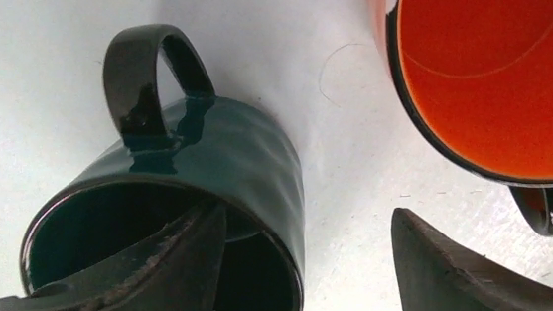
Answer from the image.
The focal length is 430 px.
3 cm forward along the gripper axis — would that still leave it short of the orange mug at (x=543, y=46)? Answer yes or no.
Yes.
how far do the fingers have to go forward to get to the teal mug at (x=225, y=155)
About 0.8 cm along the axis.
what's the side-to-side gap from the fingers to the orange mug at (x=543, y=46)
It's 9.3 cm right.
